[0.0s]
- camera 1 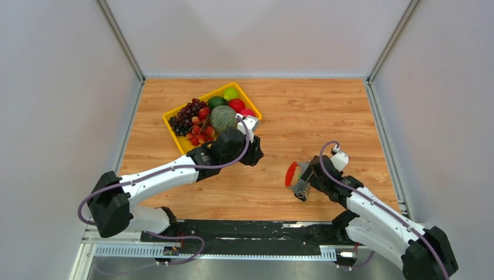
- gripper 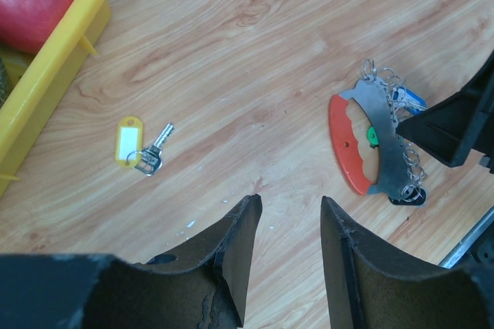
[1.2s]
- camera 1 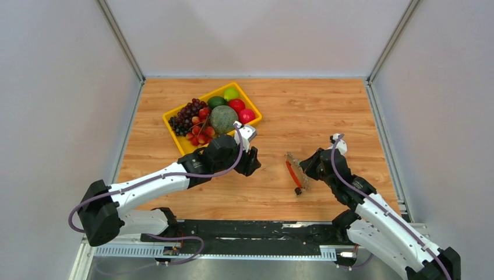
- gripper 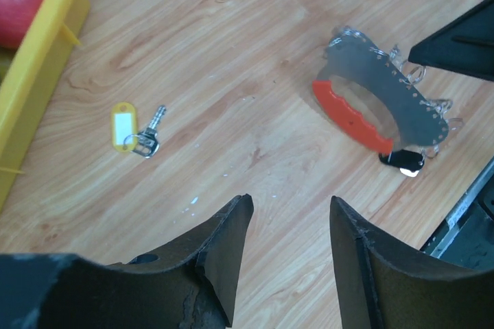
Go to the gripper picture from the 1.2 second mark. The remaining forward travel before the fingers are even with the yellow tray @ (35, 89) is 118 millimetres.
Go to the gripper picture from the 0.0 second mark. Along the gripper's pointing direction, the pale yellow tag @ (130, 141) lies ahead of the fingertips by 109 millimetres.
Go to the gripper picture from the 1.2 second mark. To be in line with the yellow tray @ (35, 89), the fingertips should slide 206 millimetres to the left.
